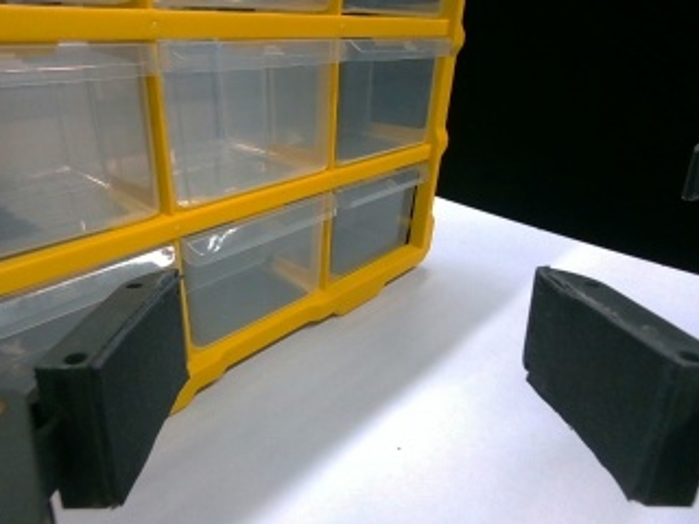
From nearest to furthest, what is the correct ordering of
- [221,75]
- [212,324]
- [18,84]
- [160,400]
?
[160,400]
[18,84]
[221,75]
[212,324]

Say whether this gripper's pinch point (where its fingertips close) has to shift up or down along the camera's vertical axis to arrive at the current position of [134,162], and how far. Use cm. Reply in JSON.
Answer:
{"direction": "up", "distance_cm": 5.5}

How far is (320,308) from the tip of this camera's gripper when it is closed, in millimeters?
242

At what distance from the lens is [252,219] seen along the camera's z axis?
27.7 centimetres

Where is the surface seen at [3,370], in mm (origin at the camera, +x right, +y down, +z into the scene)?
(-155, 49, 201)

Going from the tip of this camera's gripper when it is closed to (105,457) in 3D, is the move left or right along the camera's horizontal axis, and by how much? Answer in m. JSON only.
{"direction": "left", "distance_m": 0.038}

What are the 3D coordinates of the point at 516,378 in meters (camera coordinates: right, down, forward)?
(0.114, 0.080, 0.331)

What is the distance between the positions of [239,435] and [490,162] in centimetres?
99.8

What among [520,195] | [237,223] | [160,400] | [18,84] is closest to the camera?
[160,400]

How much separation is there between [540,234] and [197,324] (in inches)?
16.29

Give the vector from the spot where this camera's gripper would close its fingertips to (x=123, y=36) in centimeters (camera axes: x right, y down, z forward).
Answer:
(-9.5, -10.0, 7.4)

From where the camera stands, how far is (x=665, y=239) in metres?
0.972

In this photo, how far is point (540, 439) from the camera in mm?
285

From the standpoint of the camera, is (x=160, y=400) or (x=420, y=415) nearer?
(x=160, y=400)

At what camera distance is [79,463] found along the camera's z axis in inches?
2.63

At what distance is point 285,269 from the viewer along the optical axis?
0.327 meters

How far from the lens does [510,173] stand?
43.52 inches

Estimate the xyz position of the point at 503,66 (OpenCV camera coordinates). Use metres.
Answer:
(0.333, -0.425, 1.049)

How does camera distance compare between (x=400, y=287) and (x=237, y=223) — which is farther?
(x=400, y=287)

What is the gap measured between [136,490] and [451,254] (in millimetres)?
354

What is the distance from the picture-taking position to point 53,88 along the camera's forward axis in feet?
0.604

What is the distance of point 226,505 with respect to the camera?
229 millimetres

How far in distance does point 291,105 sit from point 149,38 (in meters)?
0.099

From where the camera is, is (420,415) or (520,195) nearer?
(420,415)

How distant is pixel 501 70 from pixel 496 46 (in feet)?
0.170

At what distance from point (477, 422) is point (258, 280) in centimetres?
16.3

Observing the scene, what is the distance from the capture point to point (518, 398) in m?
0.314
